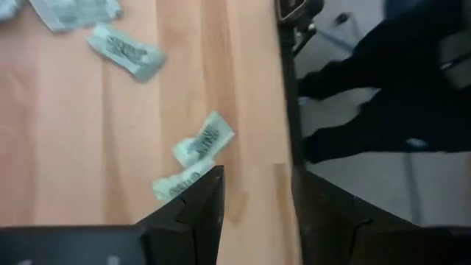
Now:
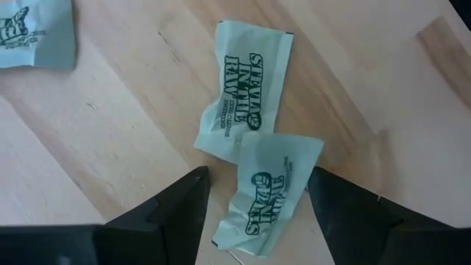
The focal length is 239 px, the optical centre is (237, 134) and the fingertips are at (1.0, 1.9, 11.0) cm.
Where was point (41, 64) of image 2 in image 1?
[136, 74]
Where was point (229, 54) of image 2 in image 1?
[209, 124]
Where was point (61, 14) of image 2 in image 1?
[158, 61]
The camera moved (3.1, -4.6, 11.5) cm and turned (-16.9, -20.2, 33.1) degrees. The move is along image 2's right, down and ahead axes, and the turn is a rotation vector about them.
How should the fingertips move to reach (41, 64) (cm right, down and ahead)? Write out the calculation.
Match in image 1: (136, 74)
Lens distortion: small
Without the rotation = (136, 74) rotated by (16.9, 20.2, -33.1) degrees = (182, 49)
Shift in x = 182 - 41 = 141 px
Pixels from centre = 182 - 237 = -55 px
Depth = (focal length · move right - pixels from centre · move ahead) / shift = (239 · 3.1 - (-55) · 11.5) / 141 = (740.9 - (-632.5)) / 141 = 1373.4 / 141 = 9.7 cm
Right of the camera = (x - centre x) · depth / focal length = (41 - 237) · 9.7 / 239 = -8.0 cm
Down from the camera = (y - centre y) · depth / focal length = (64 - 134) · 9.7 / 239 = -2.8 cm
Offset = (right, down, depth) - fingertips = (-8.0, -2.8, 9.7) - (1.0, 1.9, 11.0) = (-9.0, -4.7, -1.3) cm
Would closing now pinch that exact spot? no
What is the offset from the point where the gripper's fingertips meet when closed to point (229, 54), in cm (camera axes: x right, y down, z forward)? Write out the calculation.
Match in image 1: (209, 124)
Lens distortion: small
Without the rotation = (209, 124) rotated by (16.9, 20.2, -33.1) degrees = (269, 47)
Shift in x = 269 - 229 = 40 px
Pixels from centre = 269 - 237 = 32 px
Depth = (focal length · move right - pixels from centre · move ahead) / shift = (239 · 3.1 - 32 · 11.5) / 40 = (740.9 - 368) / 40 = 372.9 / 40 = 9.3 cm
Right of the camera = (x - centre x) · depth / focal length = (229 - 237) · 9.3 / 239 = -0.3 cm
Down from the camera = (y - centre y) · depth / focal length = (54 - 134) · 9.3 / 239 = -3.1 cm
Offset = (right, down, depth) - fingertips = (-0.3, -3.1, 9.3) - (1.0, 1.9, 11.0) = (-1.3, -5.0, -1.7) cm
Would closing now pinch that exact spot? no
